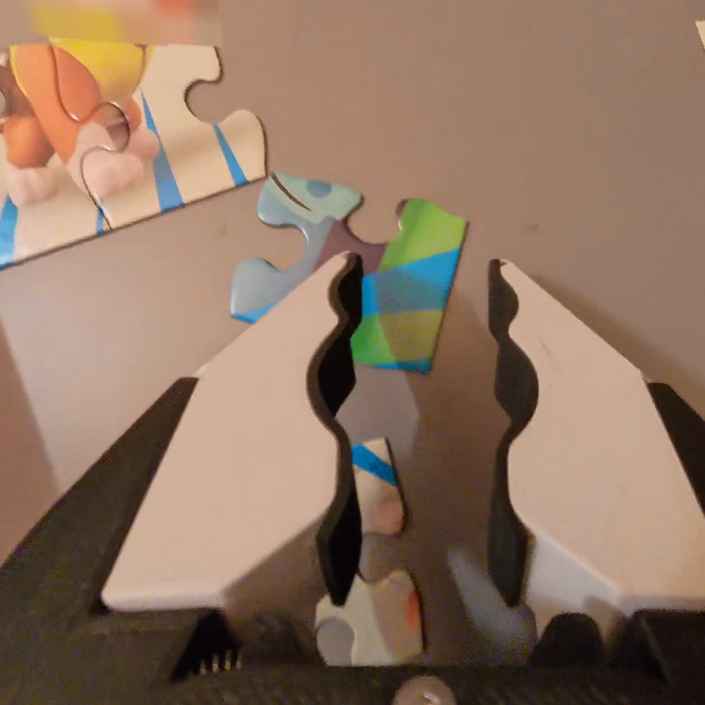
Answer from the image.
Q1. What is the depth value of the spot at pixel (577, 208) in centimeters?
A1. 15.9

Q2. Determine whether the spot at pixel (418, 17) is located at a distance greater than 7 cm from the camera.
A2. Yes

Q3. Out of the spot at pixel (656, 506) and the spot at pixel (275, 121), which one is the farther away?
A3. spot at pixel (275, 121)

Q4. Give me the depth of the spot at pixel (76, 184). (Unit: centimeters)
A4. 17.3

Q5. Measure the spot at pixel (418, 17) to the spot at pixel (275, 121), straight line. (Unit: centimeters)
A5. 5.4

